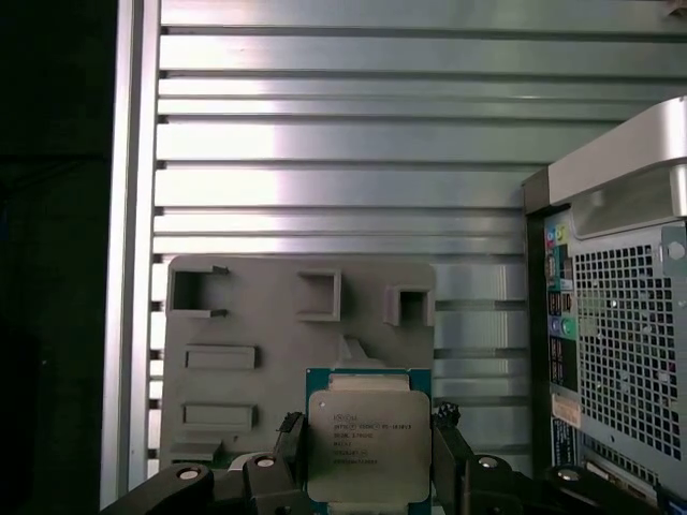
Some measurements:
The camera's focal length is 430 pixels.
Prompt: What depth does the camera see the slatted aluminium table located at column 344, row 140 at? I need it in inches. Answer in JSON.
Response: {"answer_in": 14.3}

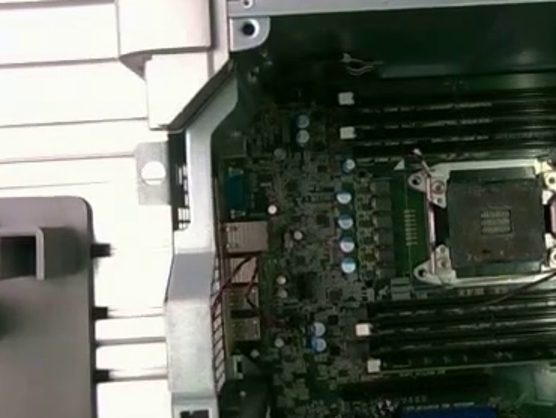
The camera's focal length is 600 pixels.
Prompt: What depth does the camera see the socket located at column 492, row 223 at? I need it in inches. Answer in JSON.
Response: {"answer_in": 13.9}

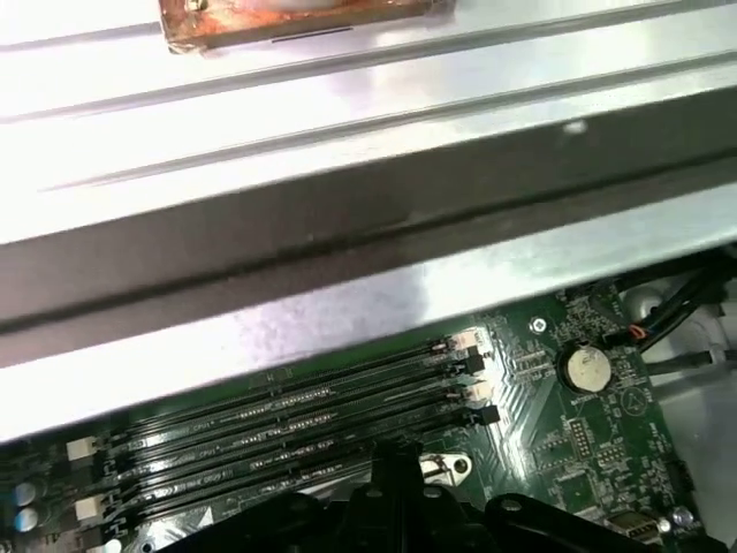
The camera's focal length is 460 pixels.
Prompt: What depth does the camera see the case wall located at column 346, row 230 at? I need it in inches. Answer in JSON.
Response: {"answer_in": 1.8}

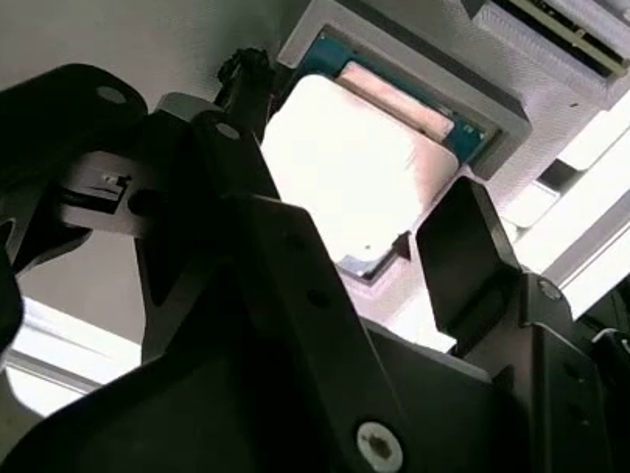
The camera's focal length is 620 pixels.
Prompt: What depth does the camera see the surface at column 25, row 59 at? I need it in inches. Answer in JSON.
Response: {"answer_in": 5.8}

